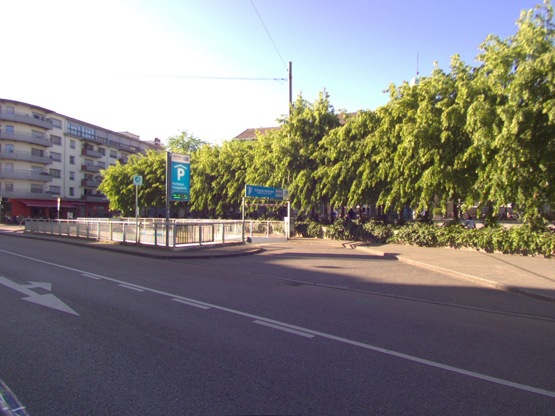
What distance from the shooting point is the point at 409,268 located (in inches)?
402

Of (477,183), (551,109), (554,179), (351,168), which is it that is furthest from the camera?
(351,168)

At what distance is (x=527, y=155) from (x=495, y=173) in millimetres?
981

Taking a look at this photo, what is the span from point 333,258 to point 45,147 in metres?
59.8

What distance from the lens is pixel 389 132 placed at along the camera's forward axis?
619 inches

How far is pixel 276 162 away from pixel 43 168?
5158cm

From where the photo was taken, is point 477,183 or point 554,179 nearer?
point 554,179

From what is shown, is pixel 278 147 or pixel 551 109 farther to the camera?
pixel 278 147

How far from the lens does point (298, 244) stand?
735 inches

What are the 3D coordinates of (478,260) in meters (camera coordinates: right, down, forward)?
(6.24, 1.59, 11.00)

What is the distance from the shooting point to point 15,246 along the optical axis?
1666 cm

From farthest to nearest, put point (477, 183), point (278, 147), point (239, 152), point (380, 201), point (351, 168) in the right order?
point (239, 152) → point (278, 147) → point (351, 168) → point (380, 201) → point (477, 183)

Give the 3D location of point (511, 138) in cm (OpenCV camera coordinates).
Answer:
(740, -214, 1124)

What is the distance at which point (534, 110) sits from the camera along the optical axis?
36.7 feet

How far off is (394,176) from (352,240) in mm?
4305

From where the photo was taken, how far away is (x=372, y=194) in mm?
17212

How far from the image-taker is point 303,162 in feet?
68.1

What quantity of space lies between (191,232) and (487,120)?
11.7 m

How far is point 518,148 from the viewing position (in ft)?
36.7

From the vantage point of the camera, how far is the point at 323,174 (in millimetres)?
18572

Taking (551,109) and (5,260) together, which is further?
(5,260)

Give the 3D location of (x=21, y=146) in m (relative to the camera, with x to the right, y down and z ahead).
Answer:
(-39.65, -9.26, 52.22)

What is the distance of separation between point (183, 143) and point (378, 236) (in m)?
42.1
